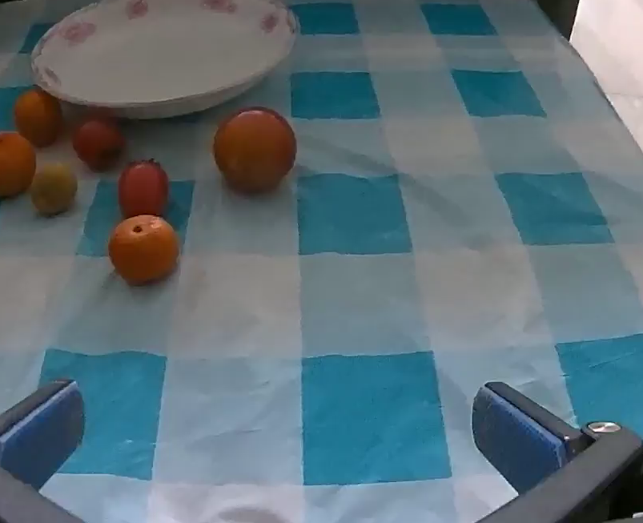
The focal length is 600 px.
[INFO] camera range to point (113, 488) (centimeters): 19
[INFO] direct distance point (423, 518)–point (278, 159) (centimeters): 17
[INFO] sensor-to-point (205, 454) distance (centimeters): 20
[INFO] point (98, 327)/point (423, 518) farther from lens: point (98, 327)
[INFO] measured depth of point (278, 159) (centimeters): 28
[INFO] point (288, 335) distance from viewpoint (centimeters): 24
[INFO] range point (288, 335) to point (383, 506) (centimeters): 8
